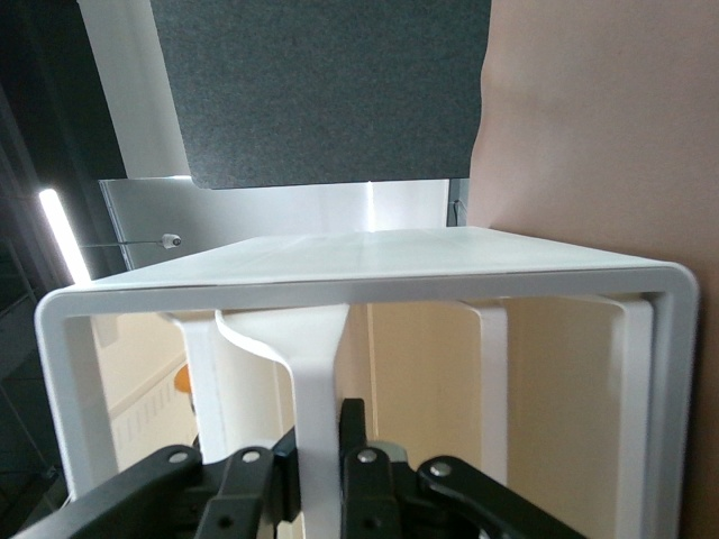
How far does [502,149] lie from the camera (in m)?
0.462

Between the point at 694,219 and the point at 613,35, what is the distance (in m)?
0.129

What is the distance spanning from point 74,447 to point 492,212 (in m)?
0.446

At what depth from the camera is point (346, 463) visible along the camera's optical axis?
11.6 cm

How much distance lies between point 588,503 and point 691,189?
0.183 meters

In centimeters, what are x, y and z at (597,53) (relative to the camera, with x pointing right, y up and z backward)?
(14.7, 13.9, -27.1)

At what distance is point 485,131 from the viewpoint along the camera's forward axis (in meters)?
0.524

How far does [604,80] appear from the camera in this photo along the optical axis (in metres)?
0.263

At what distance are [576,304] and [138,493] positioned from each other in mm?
207

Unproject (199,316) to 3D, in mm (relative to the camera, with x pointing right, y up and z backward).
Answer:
(-73, -19, -194)

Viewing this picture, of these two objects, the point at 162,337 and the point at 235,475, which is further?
the point at 162,337

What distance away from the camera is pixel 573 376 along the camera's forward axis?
25.0 centimetres

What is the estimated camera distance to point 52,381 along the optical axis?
0.641 feet

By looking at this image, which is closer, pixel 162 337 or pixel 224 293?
pixel 224 293

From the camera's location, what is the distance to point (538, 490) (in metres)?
0.296

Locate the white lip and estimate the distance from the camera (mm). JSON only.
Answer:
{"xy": [317, 383], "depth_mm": 127}

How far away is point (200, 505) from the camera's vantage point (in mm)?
101

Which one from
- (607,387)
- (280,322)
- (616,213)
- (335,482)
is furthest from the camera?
(616,213)
